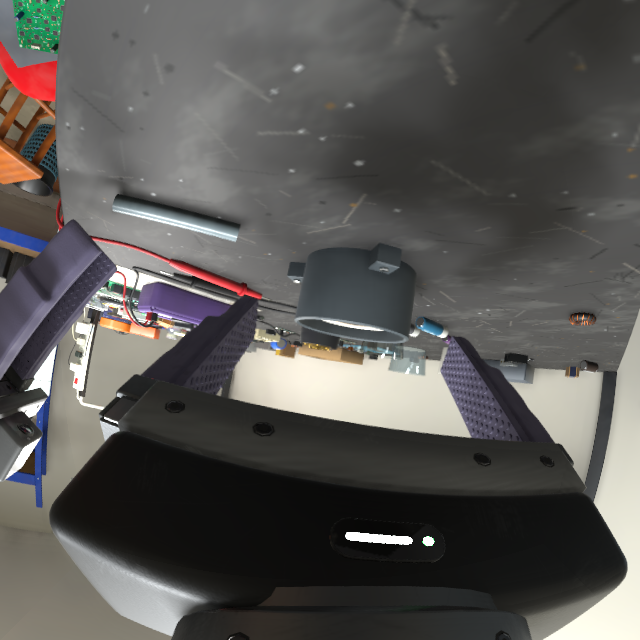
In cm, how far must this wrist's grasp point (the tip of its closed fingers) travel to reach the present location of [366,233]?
5.8

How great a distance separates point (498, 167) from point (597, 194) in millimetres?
42

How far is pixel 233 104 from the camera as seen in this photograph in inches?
3.52

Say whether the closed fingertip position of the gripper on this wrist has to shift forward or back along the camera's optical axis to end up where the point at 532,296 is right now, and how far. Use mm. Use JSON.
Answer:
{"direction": "forward", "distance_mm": 22}

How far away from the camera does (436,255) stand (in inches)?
7.16

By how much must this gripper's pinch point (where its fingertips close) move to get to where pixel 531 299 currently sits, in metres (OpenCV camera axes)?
(0.140, -0.025, 0.029)

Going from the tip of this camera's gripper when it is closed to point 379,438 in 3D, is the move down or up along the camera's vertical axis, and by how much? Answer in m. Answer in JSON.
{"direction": "down", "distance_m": 0.017}

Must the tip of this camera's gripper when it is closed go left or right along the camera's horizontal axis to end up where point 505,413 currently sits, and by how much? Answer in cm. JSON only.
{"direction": "right", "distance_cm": 5.0}

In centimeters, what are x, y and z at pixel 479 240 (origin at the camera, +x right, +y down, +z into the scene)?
(8.0, -4.0, 15.0)

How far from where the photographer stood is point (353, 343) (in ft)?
2.345

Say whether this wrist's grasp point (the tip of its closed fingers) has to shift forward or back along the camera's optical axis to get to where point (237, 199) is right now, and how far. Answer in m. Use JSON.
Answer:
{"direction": "back", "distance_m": 0.026}

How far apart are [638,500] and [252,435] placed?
30.61 inches

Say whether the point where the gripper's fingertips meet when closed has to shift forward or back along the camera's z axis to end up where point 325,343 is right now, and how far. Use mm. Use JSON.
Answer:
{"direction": "forward", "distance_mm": 374}

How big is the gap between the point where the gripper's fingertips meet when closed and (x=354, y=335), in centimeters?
8.1

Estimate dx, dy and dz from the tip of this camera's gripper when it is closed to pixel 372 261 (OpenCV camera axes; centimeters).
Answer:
(1.2, -4.3, 0.4)

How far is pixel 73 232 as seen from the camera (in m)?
0.130

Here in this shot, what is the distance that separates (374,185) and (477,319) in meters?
0.233

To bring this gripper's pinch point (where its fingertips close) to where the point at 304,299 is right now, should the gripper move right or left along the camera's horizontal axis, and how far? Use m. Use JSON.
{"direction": "left", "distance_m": 0.029}

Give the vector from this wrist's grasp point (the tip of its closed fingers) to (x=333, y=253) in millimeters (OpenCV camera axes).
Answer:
(-10, -51, 18)

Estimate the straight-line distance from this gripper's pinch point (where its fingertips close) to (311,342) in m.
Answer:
0.377
